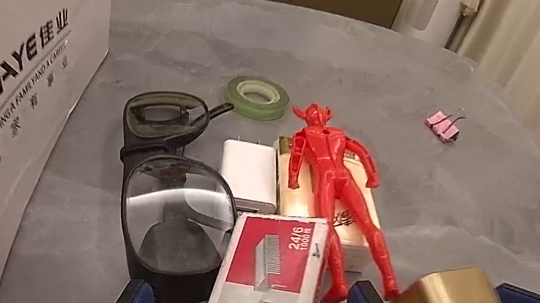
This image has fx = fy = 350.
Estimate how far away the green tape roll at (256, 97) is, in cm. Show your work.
Real size ≈ 4.8 cm
Edges: (225, 93), (288, 104)
Apparent size = √((288 − 225)² + (104 − 93)²) = 64 px
Distance = focal length × real size ÷ apparent size = 350 × 4.8 ÷ 64 = 26.2 cm
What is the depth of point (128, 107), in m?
0.189
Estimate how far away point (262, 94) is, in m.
0.267
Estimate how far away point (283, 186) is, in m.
0.175
